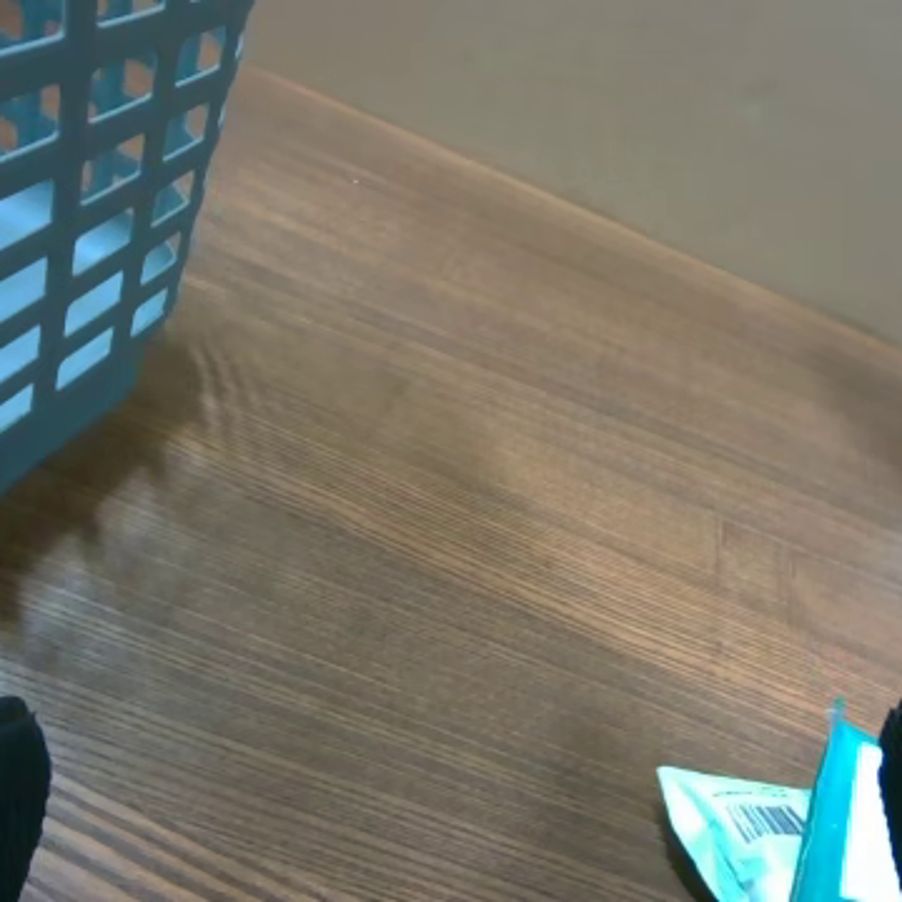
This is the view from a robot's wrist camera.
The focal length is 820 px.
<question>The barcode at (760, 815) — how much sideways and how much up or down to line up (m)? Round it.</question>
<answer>Lining the jaws up with the barcode at (760, 815) requires a translation of 0.09 m to the right and 0.13 m down.</answer>
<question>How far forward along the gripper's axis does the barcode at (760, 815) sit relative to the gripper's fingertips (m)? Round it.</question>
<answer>The forward distance from the fingertips along the gripper's pointing direction to the barcode at (760, 815) is 0.10 m.</answer>
